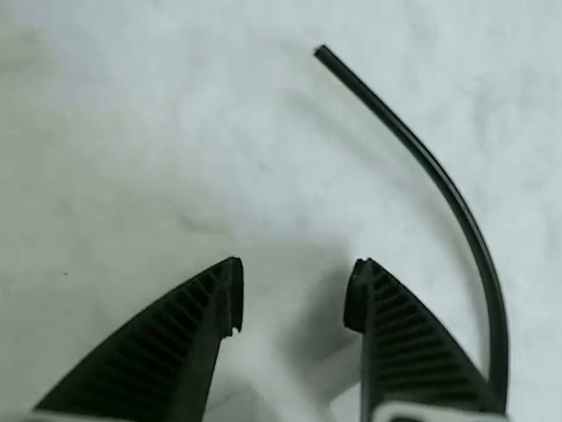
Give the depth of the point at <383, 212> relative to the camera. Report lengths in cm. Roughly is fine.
13 cm.
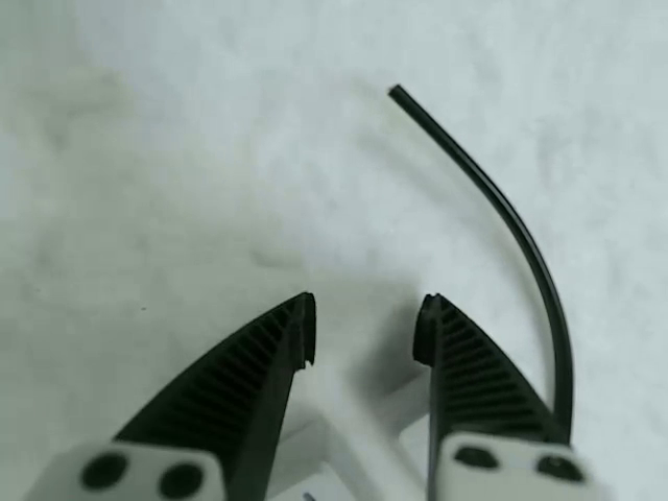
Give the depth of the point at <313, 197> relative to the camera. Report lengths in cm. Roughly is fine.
13 cm.
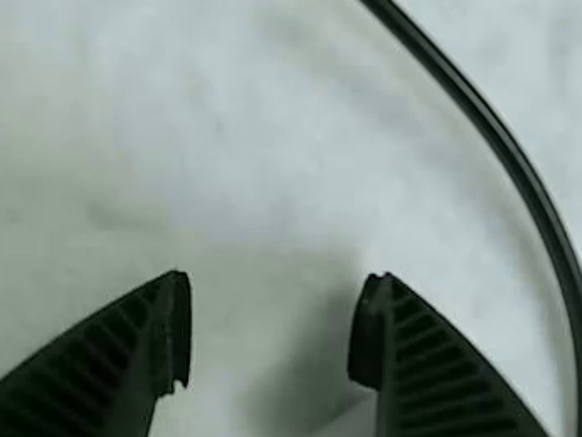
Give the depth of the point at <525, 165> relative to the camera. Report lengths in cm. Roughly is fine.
13 cm.
